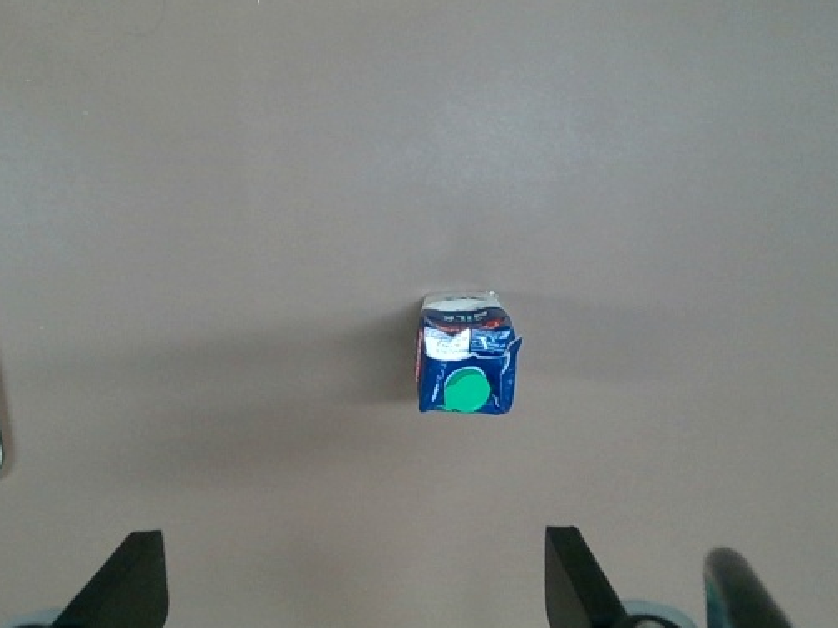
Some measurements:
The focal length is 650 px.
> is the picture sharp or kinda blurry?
it's a bit soft and grainy, so the small print is hard to read.
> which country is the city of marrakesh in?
marrakesh is in morocco.
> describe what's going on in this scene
a small blue carton with a green cap sits on a plain greyish surface, casting soft shadows to either side. dark gripper parts poke in along the bottom, and a sliver of something else is just visible at the left edge.
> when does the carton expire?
can't tell from the photo
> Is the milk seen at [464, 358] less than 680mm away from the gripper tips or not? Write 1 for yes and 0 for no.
1
